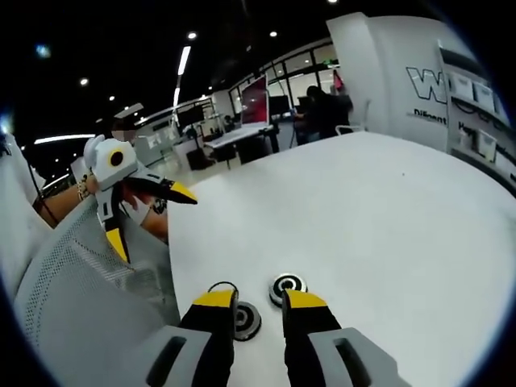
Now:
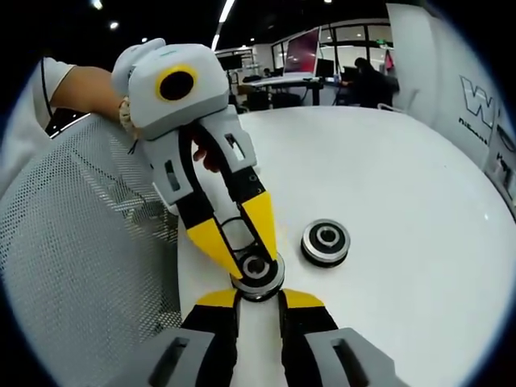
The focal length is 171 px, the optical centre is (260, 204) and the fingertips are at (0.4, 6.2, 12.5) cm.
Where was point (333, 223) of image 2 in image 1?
[291, 274]
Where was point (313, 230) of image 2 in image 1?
[276, 282]
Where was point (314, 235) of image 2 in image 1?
[276, 286]
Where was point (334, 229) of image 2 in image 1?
[292, 279]
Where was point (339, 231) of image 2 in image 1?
[296, 280]
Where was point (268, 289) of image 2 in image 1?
[249, 332]
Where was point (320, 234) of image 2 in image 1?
[281, 285]
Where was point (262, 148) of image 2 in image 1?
[229, 211]
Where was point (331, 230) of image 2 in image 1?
[289, 281]
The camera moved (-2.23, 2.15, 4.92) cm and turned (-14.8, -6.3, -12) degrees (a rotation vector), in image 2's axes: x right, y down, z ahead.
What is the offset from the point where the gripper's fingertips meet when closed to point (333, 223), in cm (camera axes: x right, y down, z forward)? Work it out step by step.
Match in image 1: (291, 274)
Lens distortion: too large to triangulate
Estimated depth ≈ 14.2 cm
Right of the camera ≈ 6.5 cm
Down from the camera ≈ 1.7 cm
From the fingertips = (right, down, depth) - fingertips = (6.5, 1.7, 14.2) - (0.4, 6.2, 12.5) = (6.1, -4.5, 1.7) cm
Would the fingertips close on that exact spot? no
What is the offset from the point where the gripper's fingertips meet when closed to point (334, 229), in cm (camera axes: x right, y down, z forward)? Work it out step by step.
Match in image 1: (292, 279)
Lens distortion: too large to triangulate
Estimated depth ≈ 13.6 cm
Right of the camera ≈ 6.4 cm
Down from the camera ≈ 2.1 cm
From the fingertips = (right, down, depth) - fingertips = (6.4, 2.1, 13.6) - (0.4, 6.2, 12.5) = (6.0, -4.1, 1.1) cm
Would the fingertips close on that exact spot? no
